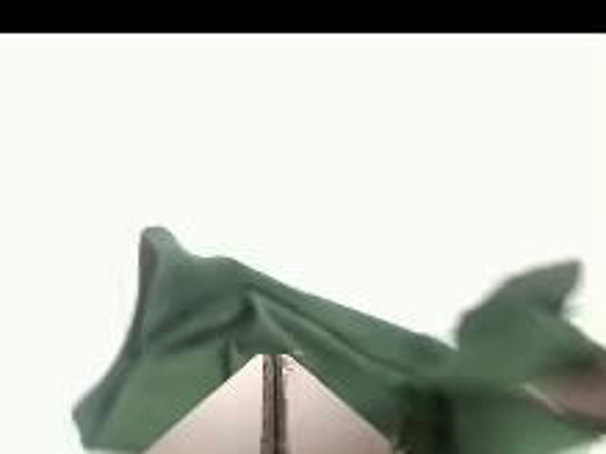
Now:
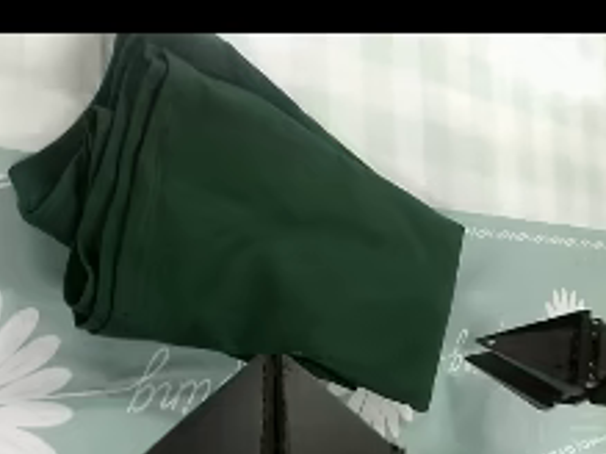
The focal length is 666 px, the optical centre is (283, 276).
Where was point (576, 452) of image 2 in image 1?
out of view
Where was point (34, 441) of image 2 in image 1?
out of view
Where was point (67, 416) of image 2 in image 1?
out of view
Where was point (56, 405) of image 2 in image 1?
out of view
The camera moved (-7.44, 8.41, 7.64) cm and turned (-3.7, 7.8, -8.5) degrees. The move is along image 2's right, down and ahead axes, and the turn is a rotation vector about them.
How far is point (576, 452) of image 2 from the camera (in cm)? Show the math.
Match in image 1: out of view, so can't triangulate
Depth by eye ~ 71.2 cm
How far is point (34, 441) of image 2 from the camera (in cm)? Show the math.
Match in image 1: out of view, so can't triangulate
Depth by eye ~ 34.4 cm
